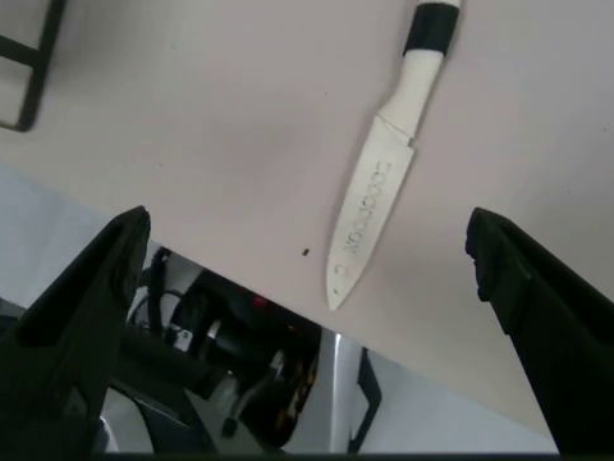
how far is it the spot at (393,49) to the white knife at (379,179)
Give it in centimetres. 7.5 centimetres
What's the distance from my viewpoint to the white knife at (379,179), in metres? 0.248 metres
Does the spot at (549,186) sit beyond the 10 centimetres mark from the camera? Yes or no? Yes
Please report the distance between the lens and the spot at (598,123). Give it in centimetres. 22.8 centimetres
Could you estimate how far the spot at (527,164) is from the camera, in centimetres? 23.6 centimetres
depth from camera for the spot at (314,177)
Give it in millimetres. 258 millimetres
